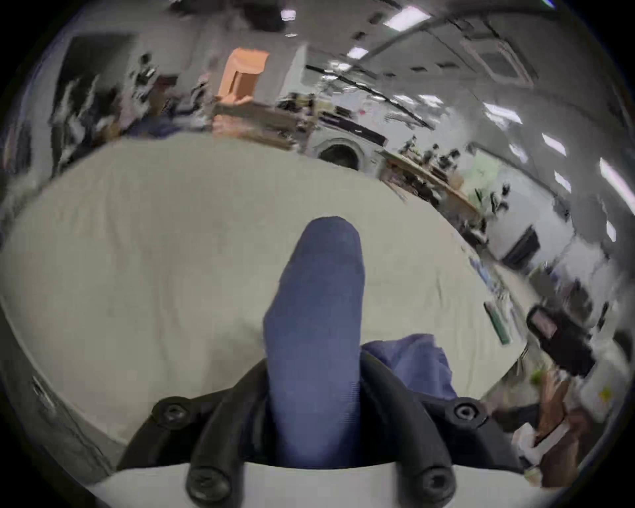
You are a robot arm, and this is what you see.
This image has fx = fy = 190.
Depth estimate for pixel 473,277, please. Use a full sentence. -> The distance between the lens and pixel 473,277 is 575 mm.
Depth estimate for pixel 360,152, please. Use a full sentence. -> The distance between the lens and pixel 360,152 is 1323 mm.
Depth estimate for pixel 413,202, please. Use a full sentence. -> The distance between the lens and pixel 413,202 is 993 mm.
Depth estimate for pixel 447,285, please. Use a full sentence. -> The distance between the lens and pixel 447,285 is 453 mm.
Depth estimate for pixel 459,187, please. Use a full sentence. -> The distance between the lens and pixel 459,187 is 2020 mm.
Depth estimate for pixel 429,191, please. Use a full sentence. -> The distance between the lens and pixel 429,191 is 3702 mm.
